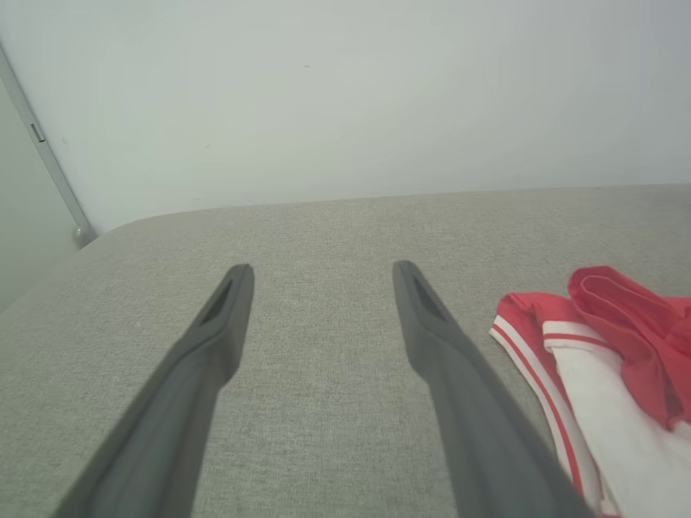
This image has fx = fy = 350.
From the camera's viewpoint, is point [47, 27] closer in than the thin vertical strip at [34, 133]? yep
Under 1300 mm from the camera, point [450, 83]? yep
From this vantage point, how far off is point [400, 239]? about 36.4 cm
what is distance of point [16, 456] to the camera about 20.6 cm
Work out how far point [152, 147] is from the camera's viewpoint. about 67.2 cm
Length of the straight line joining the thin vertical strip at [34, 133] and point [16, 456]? about 70.9 cm
